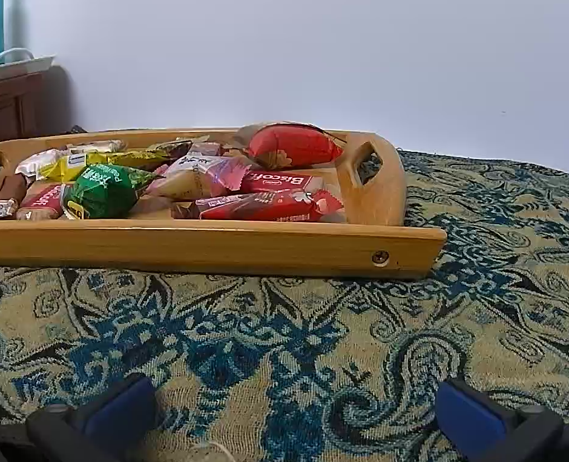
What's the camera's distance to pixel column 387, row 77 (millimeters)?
585
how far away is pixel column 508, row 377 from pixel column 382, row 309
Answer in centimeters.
6.4
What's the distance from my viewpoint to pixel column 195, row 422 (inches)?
5.4
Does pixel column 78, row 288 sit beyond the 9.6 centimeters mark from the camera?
yes
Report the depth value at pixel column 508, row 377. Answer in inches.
6.1
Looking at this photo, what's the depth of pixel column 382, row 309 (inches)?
7.7
